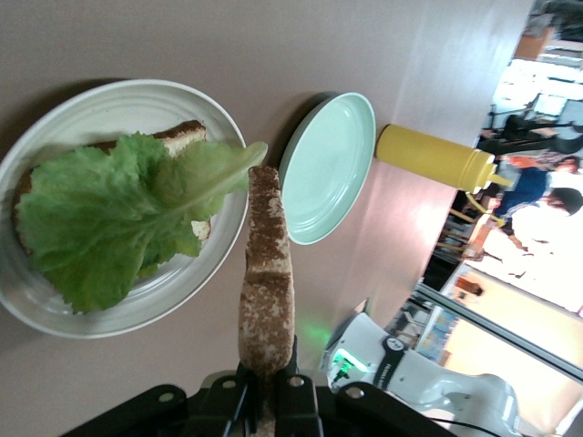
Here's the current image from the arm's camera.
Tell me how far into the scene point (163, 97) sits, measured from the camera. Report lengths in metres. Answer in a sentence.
Looking through the camera, point (163, 97) is about 0.243 m away.
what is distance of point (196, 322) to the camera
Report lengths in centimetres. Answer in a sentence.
From the lens, point (196, 322) is about 40.2 cm away.
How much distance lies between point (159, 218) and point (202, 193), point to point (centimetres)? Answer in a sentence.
The distance of point (159, 218) from point (202, 193) is about 3.6 cm.
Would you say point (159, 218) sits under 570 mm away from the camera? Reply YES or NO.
YES.
